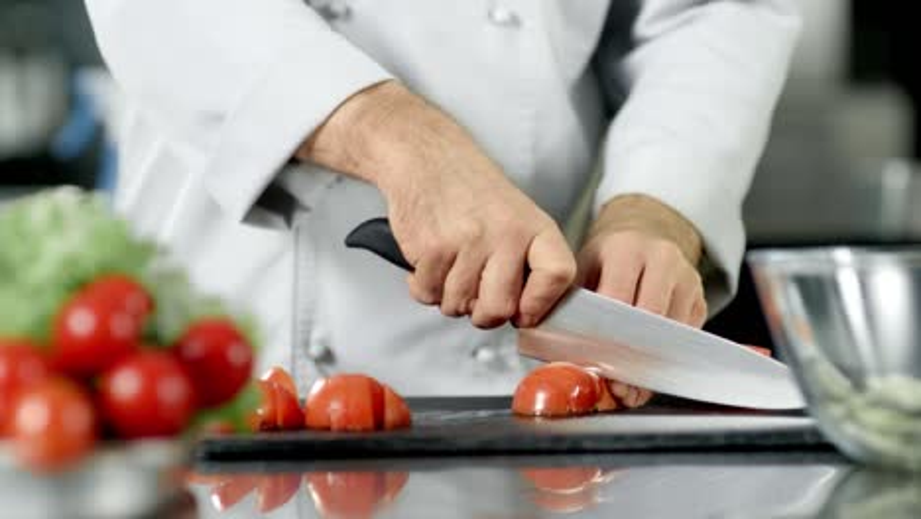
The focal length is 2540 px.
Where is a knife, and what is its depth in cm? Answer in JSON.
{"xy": [632, 345], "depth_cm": 164.8}
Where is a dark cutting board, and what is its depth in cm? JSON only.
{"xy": [528, 433], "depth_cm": 153.0}
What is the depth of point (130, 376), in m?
1.113
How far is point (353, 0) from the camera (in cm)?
188.8
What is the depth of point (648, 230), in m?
1.811
